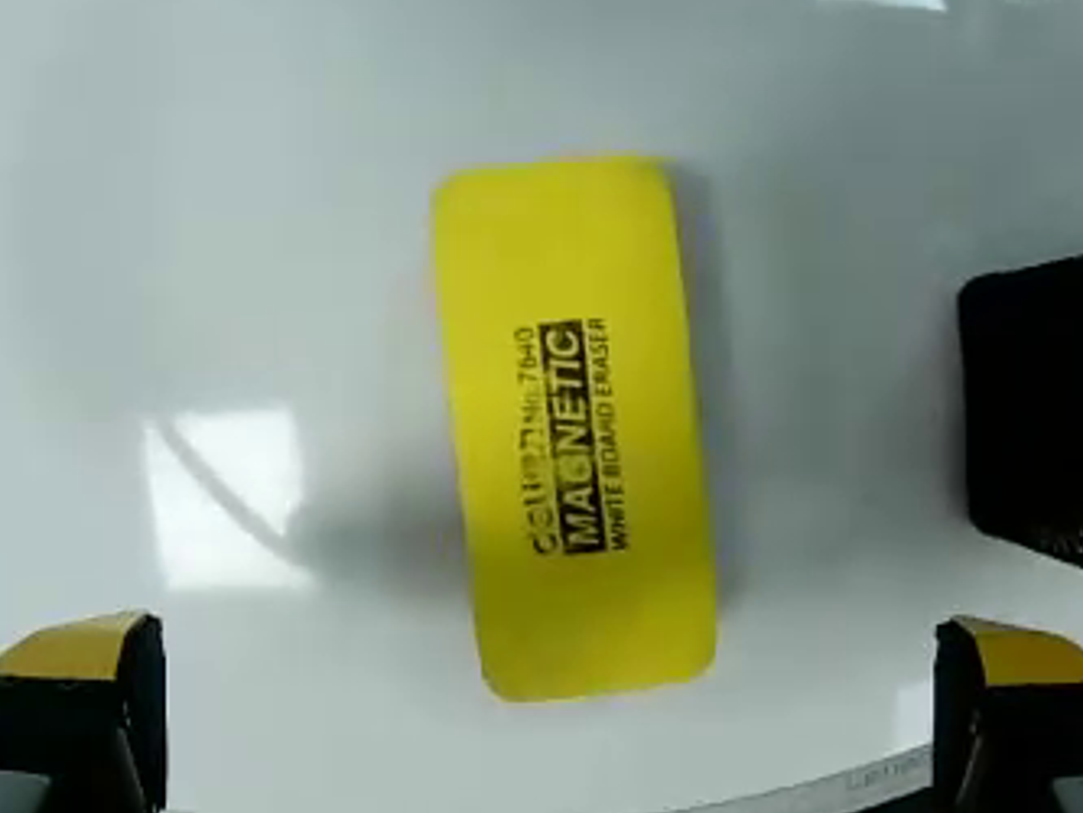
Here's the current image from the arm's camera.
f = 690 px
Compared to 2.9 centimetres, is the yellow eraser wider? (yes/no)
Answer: yes
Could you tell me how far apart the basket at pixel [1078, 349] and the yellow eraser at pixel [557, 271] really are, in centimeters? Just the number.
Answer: 11.8
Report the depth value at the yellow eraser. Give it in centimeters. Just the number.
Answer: 13.4
